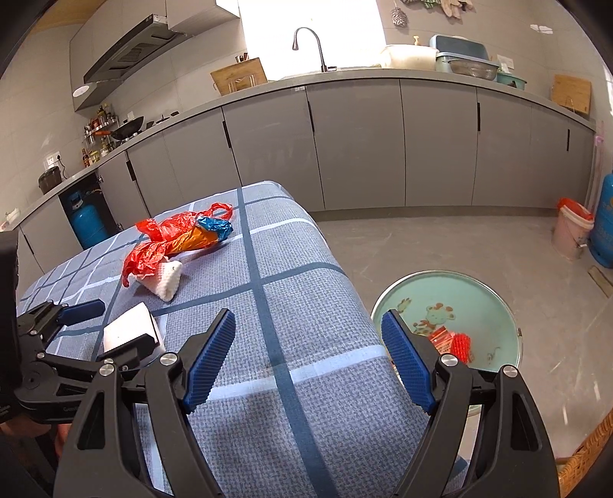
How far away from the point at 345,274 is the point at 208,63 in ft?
6.21

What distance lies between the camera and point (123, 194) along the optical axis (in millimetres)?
1333

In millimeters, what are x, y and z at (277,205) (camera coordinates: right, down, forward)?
(-46, -72, 362)

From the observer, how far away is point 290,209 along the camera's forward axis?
345mm

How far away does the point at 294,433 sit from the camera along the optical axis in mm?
104

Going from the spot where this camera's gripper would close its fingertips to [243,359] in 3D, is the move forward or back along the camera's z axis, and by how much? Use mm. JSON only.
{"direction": "forward", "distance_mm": 24}

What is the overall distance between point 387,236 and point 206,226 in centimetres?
98.2

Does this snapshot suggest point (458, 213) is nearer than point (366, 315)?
No

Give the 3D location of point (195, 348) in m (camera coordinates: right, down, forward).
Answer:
(-0.044, 0.038, 0.080)

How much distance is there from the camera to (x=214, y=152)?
1.11 meters

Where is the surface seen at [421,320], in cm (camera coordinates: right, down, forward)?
(20.6, 12.4, 37.8)

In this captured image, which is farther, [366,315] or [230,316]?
[366,315]

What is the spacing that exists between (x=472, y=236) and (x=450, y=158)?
1.328 feet

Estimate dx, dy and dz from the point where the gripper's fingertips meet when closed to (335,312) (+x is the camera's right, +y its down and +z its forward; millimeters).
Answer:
(21, 10, 47)

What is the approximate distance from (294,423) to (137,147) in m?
1.66

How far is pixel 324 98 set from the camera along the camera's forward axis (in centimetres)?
89.1

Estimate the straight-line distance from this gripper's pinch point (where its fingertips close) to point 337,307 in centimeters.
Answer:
5.7

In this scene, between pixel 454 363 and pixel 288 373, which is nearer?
pixel 454 363

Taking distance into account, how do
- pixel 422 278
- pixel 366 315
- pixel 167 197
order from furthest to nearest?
pixel 167 197, pixel 422 278, pixel 366 315

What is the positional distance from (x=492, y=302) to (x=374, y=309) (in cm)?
18.9

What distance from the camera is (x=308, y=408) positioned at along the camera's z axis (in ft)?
0.38

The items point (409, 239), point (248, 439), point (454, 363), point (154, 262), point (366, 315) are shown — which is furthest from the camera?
point (409, 239)

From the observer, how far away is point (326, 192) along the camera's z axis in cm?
117.8

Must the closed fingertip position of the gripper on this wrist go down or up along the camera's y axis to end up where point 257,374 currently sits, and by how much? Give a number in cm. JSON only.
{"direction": "down", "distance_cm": 4.6}

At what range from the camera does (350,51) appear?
110.6cm

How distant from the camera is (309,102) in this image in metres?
0.91

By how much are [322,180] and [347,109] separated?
378mm
